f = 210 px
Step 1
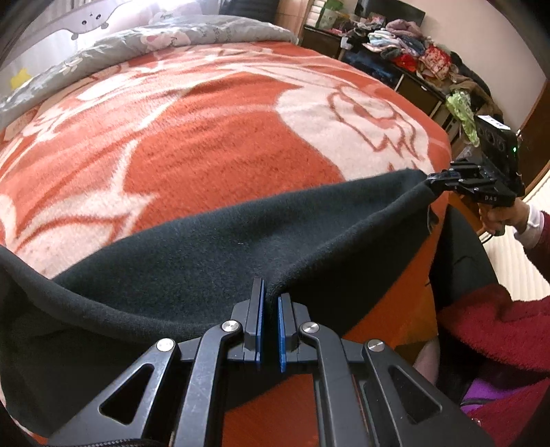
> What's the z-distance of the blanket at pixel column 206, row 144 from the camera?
29cm
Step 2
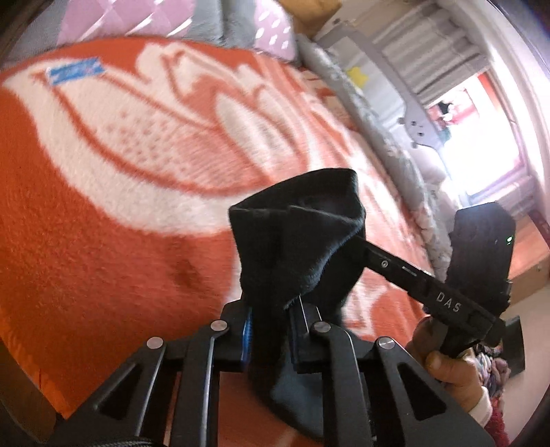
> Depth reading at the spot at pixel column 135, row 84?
20cm
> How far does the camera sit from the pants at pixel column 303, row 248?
10cm
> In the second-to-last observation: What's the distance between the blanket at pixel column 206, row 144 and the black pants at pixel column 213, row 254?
20cm
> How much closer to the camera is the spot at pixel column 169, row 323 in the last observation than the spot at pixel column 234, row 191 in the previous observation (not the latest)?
11cm
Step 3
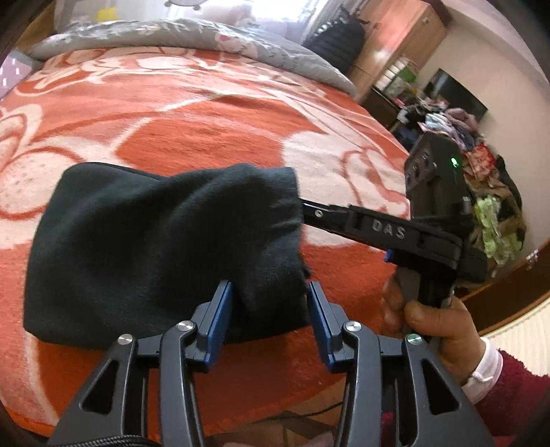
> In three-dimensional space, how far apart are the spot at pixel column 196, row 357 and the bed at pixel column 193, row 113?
41cm
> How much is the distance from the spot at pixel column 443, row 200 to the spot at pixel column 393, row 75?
244cm
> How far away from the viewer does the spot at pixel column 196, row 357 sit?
6cm
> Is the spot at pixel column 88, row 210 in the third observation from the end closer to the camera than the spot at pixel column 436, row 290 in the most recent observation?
nope
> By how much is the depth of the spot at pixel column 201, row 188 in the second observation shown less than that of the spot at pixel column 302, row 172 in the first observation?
6cm
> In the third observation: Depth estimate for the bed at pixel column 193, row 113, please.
34cm
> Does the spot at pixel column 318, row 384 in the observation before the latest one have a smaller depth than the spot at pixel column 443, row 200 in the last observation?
nope
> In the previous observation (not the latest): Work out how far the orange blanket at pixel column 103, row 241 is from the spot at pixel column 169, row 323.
8cm
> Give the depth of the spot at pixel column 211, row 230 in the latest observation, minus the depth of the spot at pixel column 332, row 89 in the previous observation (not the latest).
-67cm
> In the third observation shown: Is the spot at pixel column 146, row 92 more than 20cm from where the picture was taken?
yep
